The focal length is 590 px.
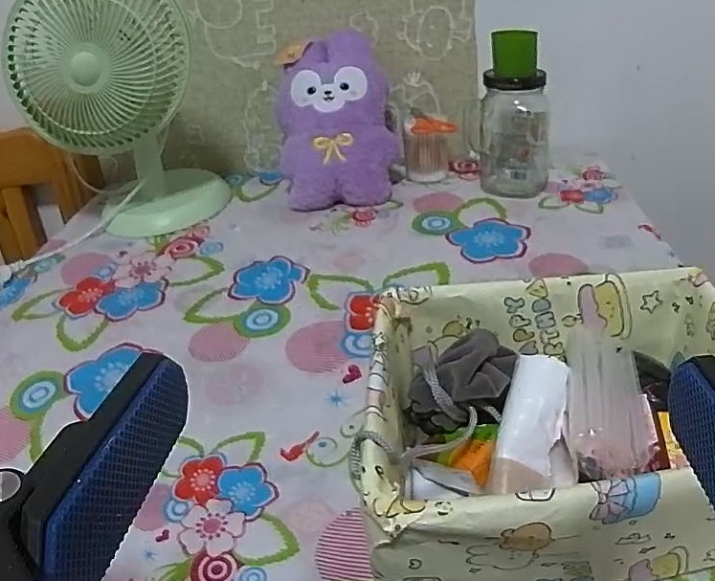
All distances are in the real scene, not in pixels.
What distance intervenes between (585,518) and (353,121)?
539 millimetres

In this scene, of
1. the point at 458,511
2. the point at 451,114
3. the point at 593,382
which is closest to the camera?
the point at 458,511

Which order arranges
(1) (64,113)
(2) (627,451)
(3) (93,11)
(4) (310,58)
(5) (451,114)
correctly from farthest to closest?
(5) (451,114), (4) (310,58), (1) (64,113), (3) (93,11), (2) (627,451)

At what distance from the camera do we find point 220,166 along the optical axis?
815 millimetres

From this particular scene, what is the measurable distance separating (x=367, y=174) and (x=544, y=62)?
0.292m

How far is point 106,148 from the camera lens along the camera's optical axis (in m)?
0.597

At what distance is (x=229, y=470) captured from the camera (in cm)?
36.1

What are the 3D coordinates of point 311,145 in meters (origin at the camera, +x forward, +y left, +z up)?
(0.657, 0.054, 0.164)

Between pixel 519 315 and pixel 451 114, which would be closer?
pixel 519 315

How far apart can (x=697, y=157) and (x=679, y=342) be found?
1.896ft

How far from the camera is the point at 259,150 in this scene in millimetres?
800

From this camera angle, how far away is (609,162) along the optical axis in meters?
0.777

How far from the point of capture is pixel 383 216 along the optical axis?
649mm

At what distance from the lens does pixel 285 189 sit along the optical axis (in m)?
0.744

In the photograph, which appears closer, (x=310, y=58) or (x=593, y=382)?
(x=593, y=382)

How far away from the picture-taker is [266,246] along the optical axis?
61.9 centimetres

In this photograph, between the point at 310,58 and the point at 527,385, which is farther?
the point at 310,58

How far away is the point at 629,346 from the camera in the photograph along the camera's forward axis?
33.9 cm

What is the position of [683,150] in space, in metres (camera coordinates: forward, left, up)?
(0.757, -0.480, 0.195)

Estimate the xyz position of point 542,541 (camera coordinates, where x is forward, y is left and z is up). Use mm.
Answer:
(211, -69, -102)

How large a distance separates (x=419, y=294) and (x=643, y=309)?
0.137 metres

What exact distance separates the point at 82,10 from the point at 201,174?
293 mm

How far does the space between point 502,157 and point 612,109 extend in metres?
0.231
